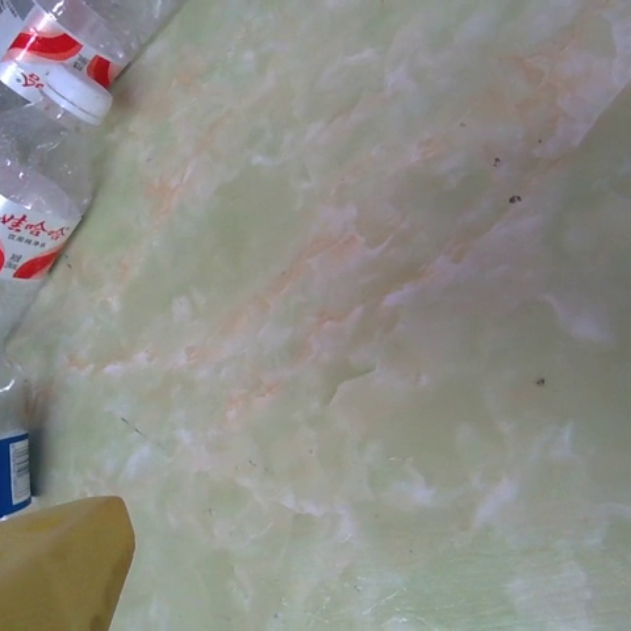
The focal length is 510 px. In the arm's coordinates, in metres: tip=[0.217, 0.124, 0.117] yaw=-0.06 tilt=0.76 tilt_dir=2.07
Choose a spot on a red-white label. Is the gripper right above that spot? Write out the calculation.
Red-white label: pixel (5, 239)
Spot straight below the gripper: (517, 463)
Offset right in the picture ≈ -0.262 m
Offset up in the picture ≈ 0.118 m
Picture right, in the arm's axes = (cos(yaw), sin(yaw)) = (cos(-0.06), sin(-0.06)) = (0.998, -0.060)
Picture up, in the arm's axes = (-sin(yaw), cos(yaw)) = (0.060, 0.998)
Move = offset right · picture right + offset up · picture up = -0.262 · (0.998, -0.060) + 0.118 · (0.060, 0.998) = (-0.254, 0.133) m
New position = tip + move = (0.217, 0.124) + (-0.254, 0.133) = (-0.037, 0.257) m
Length of the move = √((-0.254)² + 0.133²) = 0.287 m
Lined up (within 0.02 m)? 0.287 ≥ 0.02, so no
